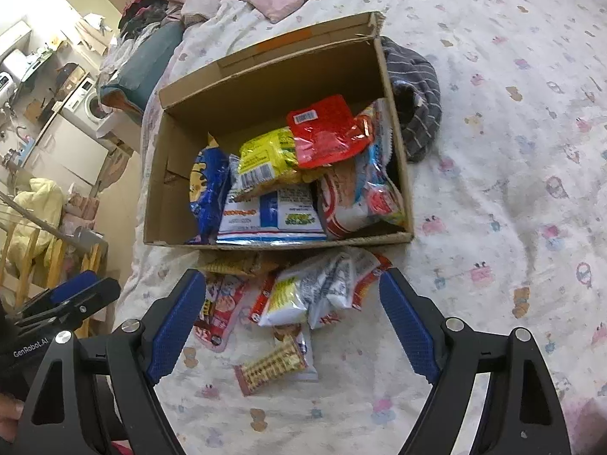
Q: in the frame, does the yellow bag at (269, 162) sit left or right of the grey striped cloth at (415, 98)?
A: left
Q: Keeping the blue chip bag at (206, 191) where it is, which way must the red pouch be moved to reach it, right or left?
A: left
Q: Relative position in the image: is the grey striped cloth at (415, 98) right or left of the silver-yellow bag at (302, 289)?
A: right
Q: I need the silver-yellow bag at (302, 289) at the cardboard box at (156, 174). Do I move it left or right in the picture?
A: left
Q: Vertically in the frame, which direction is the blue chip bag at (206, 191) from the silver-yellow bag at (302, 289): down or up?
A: up
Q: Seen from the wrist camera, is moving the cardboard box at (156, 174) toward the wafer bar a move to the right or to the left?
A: right
